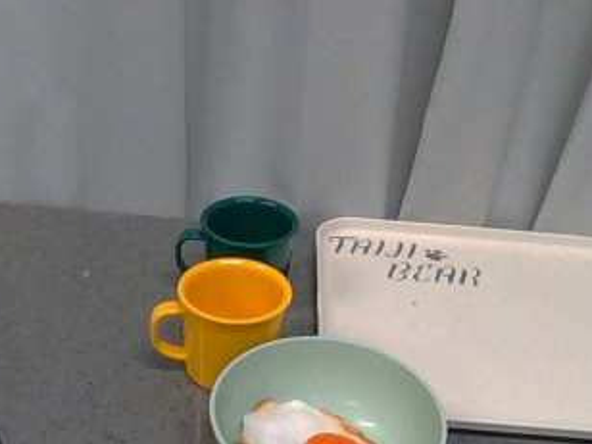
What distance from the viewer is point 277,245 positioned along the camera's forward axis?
585 mm

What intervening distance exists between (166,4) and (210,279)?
0.823 ft

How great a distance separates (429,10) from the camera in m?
0.660

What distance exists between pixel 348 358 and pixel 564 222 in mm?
338

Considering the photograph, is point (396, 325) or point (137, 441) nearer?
point (137, 441)

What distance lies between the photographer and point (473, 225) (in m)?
0.740

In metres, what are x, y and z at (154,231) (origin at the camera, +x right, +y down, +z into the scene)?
(-0.135, 0.010, 0.728)

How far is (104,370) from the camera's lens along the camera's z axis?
0.538 meters

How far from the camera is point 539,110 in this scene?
695 millimetres

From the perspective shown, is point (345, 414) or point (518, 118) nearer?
point (345, 414)

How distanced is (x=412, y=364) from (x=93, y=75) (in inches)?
14.67

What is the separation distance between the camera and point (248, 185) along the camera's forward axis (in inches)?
28.93

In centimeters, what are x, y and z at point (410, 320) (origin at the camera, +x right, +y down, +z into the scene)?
(9.2, 8.0, 62.2)

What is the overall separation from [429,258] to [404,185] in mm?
74

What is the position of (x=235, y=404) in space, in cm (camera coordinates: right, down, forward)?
(-3.7, 11.2, 46.0)

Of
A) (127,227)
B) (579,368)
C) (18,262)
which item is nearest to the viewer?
(579,368)

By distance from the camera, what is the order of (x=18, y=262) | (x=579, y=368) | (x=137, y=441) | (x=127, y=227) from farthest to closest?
(x=127, y=227) → (x=18, y=262) → (x=579, y=368) → (x=137, y=441)

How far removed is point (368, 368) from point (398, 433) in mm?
46

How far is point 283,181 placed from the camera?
0.730m

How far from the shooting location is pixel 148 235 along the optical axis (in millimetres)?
719

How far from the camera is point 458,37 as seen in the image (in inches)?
25.47

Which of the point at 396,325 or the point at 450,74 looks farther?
the point at 450,74

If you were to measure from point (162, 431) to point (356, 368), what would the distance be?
133 millimetres
